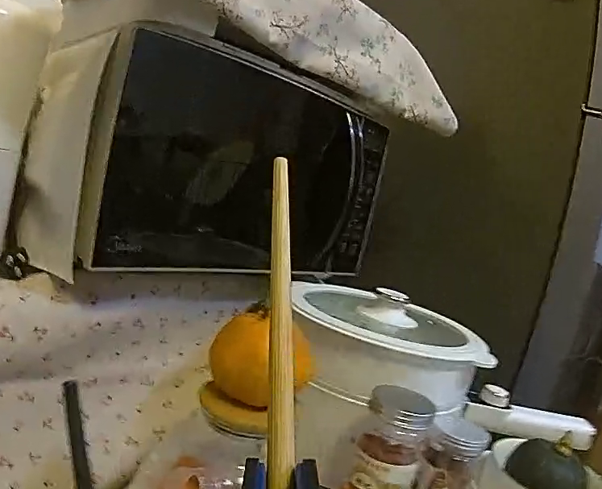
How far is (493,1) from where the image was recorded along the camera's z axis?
81.8 cm

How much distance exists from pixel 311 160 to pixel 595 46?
0.551 metres

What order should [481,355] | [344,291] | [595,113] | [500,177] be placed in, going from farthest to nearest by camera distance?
[500,177]
[595,113]
[344,291]
[481,355]

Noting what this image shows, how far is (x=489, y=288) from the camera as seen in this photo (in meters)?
0.804

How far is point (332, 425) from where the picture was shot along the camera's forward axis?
0.440m

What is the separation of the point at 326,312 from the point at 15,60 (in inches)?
16.08

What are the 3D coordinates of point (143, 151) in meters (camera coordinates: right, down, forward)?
(-0.148, -0.094, 0.456)

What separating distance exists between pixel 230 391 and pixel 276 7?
1.336 ft

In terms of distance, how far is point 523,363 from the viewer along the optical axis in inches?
29.74

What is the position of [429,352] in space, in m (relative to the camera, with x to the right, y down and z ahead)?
(0.117, 0.094, 0.430)

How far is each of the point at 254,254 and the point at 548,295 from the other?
484 mm

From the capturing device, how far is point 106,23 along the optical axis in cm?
48.1

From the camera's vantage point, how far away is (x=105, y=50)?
0.434 meters

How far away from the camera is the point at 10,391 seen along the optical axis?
0.431 meters

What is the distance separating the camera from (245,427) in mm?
335

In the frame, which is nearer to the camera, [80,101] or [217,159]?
[80,101]

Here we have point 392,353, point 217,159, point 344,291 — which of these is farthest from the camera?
point 344,291

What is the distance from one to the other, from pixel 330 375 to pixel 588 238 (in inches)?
20.73

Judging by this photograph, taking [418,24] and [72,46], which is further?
[418,24]

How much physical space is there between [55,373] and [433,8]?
0.915m

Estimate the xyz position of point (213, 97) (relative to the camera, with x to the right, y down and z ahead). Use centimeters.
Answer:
(-8.8, -15.6, 50.1)

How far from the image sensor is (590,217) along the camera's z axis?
2.317 feet
